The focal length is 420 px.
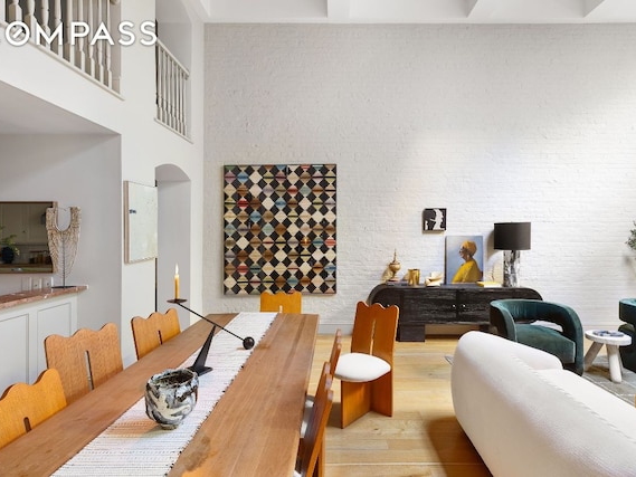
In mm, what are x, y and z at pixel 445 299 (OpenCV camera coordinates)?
(1558, 752, 5152)

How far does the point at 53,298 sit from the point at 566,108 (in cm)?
616

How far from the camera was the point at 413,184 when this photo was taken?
5.56m

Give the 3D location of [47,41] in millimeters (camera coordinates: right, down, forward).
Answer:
(-1617, -1175, 2492)

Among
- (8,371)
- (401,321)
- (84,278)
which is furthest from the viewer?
(401,321)

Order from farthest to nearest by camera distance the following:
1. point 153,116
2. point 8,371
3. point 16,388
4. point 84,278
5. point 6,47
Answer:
point 153,116
point 84,278
point 8,371
point 6,47
point 16,388

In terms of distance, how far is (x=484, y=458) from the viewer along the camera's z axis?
2188 millimetres

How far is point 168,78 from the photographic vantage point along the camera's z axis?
465 cm

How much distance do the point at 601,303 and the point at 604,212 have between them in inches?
47.0

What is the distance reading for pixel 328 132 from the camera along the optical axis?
18.3 feet

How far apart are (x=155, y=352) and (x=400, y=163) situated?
4239 millimetres

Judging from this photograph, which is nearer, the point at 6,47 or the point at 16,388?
the point at 16,388

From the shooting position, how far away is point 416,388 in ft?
11.9

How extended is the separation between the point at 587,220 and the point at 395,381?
3.68m

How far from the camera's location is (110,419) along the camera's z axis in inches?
53.3

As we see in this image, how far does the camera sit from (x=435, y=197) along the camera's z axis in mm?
5566

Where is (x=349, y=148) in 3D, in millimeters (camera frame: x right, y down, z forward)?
(414, -1202, 5575)

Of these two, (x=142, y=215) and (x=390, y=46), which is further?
(x=390, y=46)

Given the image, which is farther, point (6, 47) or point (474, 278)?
point (474, 278)

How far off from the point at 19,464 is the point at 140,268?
2769mm

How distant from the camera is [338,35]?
555cm

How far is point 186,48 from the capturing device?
516cm

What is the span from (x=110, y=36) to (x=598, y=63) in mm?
5819
